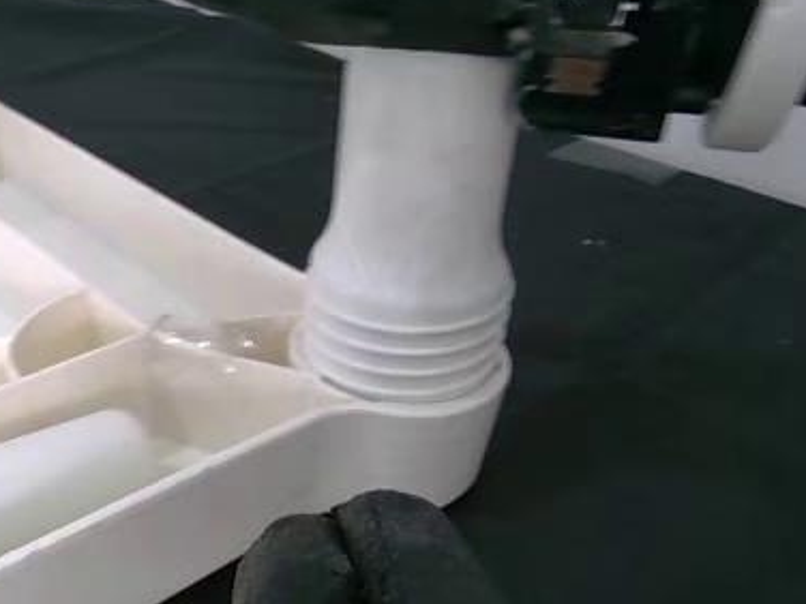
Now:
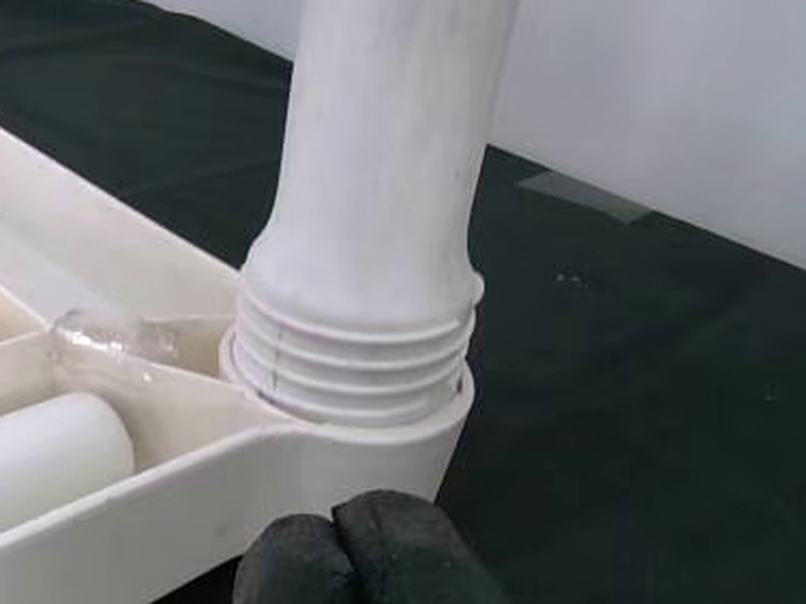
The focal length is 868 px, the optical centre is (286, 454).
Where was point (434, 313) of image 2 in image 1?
[473, 305]
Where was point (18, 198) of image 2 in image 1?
[102, 212]
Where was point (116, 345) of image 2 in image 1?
[204, 344]
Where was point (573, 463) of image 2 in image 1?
[607, 427]
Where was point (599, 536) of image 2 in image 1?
[629, 490]
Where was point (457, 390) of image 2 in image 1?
[496, 369]
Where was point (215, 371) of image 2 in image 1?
[286, 361]
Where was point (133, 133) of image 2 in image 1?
[197, 141]
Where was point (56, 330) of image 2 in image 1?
[153, 333]
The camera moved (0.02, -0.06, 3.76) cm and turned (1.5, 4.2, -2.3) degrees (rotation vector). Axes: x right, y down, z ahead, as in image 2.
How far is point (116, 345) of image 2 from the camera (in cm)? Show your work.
Same point in image 1: (204, 344)
Lens distortion: small
Without the rotation = (204, 344) rotated by (-1.5, -4.2, 2.3) degrees = (144, 362)
Disparity in x = 144 - 116 = 28 px
Pixels from centre = 144 - 286 = -142 px
Depth = (focal length * move right - pixels from centre * move ahead) / disparity = (868 * 0.02 - (-142) * 3.76) / 28 = (17.36 - (-533.92)) / 28 = 551.28 / 28 = 19.7 cm
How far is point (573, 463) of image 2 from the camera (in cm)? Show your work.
Same point in image 1: (607, 427)
Lens distortion: small
Without the rotation = (607, 427) rotated by (-1.5, -4.2, 2.3) degrees = (537, 461)
Disparity in x = 537 - 573 = -36 px
Pixels from centre = 537 - 286 = 251 px
Depth = (focal length * move right - pixels from centre * move ahead) / disparity = (868 * 0.02 - 251 * 3.76) / (-36) = (17.36 - 943.76) / (-36) = -926.4 / (-36) = 25.7 cm
